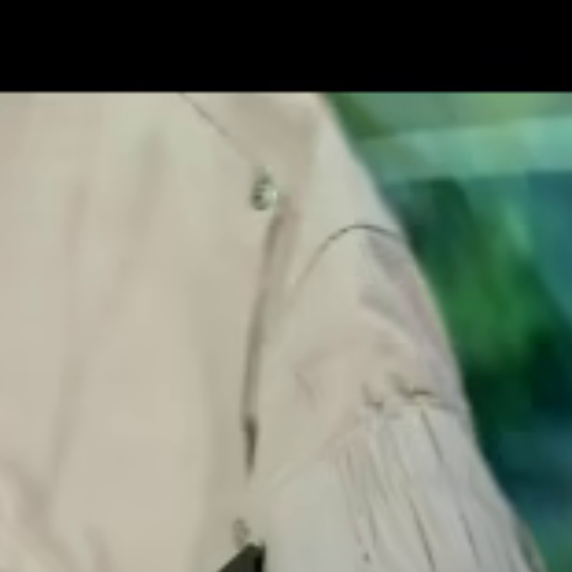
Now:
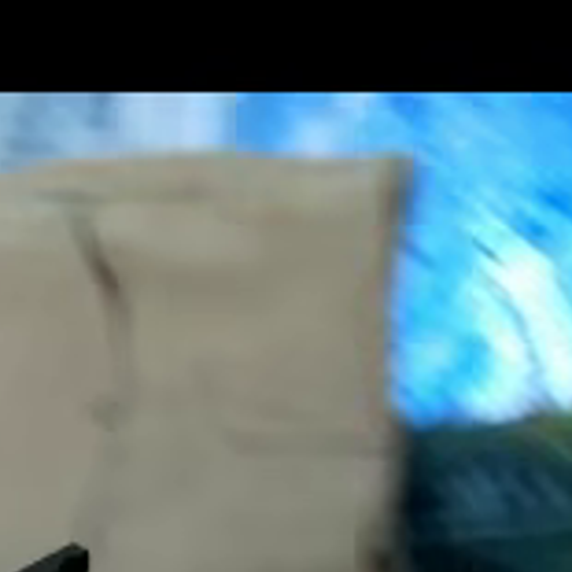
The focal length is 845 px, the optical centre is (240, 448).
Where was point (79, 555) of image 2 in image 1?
on the gripper
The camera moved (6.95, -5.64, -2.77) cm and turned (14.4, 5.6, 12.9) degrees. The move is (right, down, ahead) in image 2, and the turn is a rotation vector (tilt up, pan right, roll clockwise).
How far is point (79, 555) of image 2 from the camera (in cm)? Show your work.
Same point in image 1: it moves with the camera, so can't triangulate
Estimated depth: about 17.9 cm
